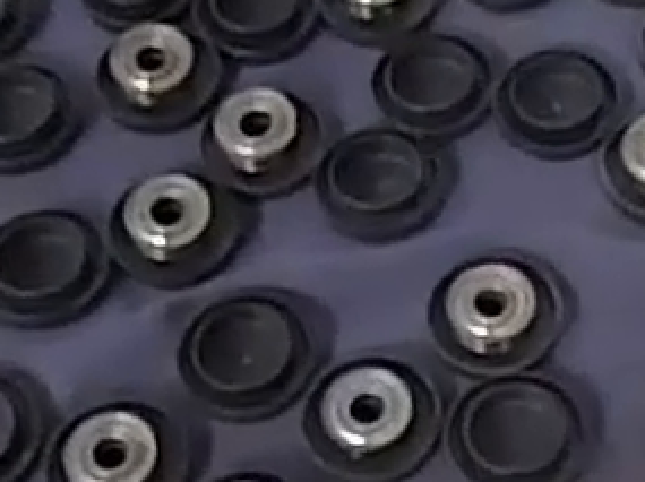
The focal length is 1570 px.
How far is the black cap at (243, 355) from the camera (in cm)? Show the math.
Edges: (177, 355), (310, 355)
Actual size ≈ 3.3 cm
Size in pixels = 310 - 177 = 133 px
Depth = focal length × actual size / size in pixels = 1570 × 3.3 / 133 = 39.0 cm
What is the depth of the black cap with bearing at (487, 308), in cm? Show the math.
Edges: (427, 314), (563, 314)
Actual size ≈ 3.4 cm
Size in pixels = 563 - 427 = 136 px
Depth = focal length × actual size / size in pixels = 1570 × 3.4 / 136 = 39.2 cm
